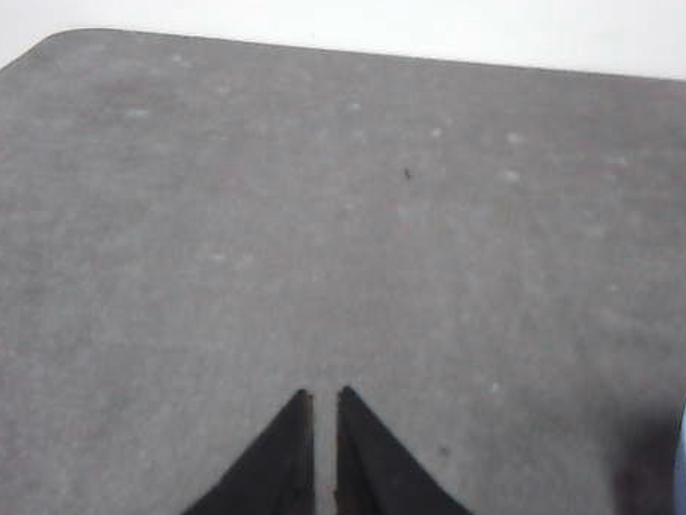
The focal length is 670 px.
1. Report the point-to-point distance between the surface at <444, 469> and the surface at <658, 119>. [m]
0.474 m
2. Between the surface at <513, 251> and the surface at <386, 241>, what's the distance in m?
0.076 m
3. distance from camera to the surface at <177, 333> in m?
0.314 m
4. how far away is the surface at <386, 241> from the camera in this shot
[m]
0.400 m
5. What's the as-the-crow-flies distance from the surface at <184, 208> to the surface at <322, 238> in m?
0.087 m
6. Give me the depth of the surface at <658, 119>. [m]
0.615 m
